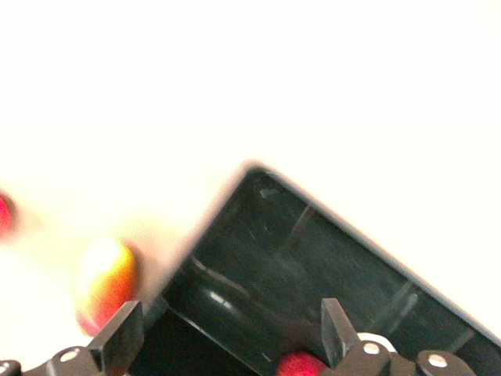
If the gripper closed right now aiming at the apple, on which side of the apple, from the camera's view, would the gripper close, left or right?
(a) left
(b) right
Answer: a
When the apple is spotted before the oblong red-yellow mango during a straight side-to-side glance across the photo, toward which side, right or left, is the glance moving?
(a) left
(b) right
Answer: a
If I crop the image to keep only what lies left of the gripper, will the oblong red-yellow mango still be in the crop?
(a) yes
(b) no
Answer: a
